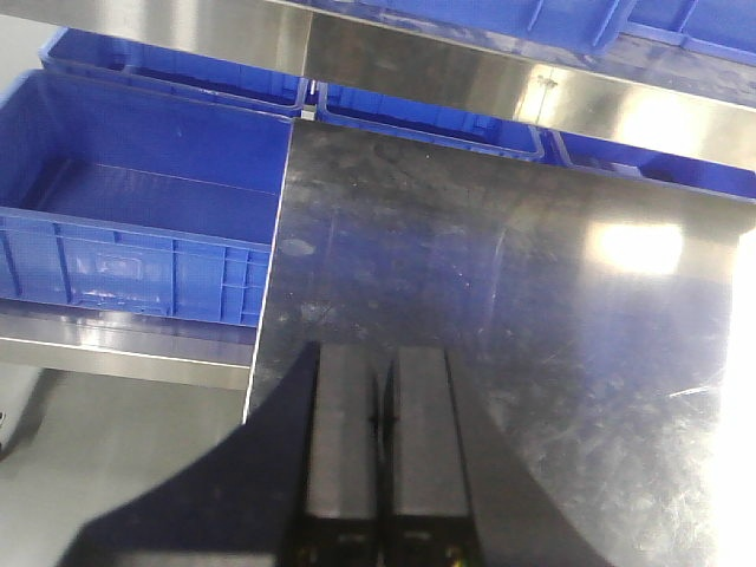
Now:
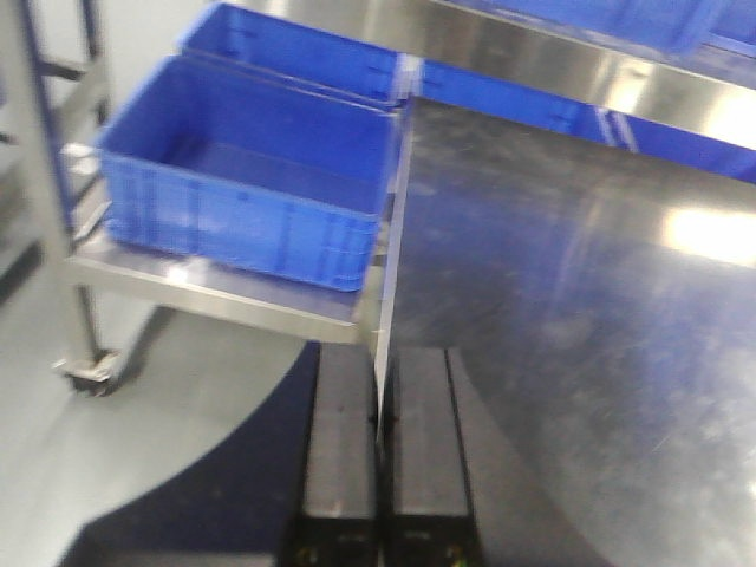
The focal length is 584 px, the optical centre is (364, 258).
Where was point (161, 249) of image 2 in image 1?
[28, 301]
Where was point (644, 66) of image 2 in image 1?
[557, 73]
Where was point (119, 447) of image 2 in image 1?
[17, 521]
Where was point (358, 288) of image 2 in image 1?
hidden
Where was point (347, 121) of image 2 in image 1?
[245, 131]
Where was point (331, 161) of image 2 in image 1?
[232, 175]
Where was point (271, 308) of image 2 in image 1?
[168, 360]
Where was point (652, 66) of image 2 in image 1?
[566, 72]
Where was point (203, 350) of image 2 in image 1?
[110, 394]
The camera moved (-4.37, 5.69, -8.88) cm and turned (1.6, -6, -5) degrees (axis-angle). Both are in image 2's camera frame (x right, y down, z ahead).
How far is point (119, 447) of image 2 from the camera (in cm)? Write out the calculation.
In image 1: (17, 521)
Lens distortion: small
With the camera's turn undone = (17, 521) rotated by (-1.6, 6, 5) degrees = (71, 498)
Disparity in y = 498 - 447 = 51 px
Pixels from centre = 498 - 258 = 240 px
Depth = (focal length * move down - pixels from centre * move ahead) / disparity = (584 * 5.69 - 240 * (-8.88)) / 51 = (3322.96 - (-2131.2)) / 51 = 5454.16 / 51 = 106.9 cm
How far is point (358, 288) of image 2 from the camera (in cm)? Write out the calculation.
In image 1: hidden, so can't triangulate
Estimated depth: about 88.5 cm
